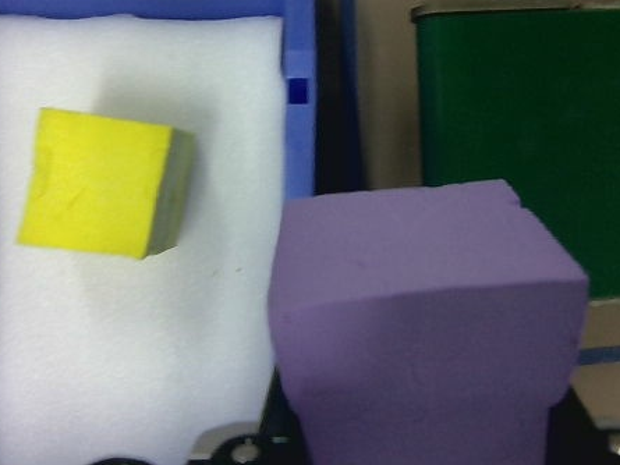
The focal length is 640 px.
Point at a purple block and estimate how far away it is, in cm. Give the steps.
Position in the image: (428, 306)
Endpoints: (272, 334), (578, 334)
Apparent size = 578 - 272 = 306 px
True size ≈ 5.7 cm
Depth = focal length · true size / apparent size = 640 · 5.7 / 306 = 11.9 cm
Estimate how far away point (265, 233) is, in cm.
35.4
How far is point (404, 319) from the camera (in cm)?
11.9
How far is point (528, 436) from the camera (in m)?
0.125
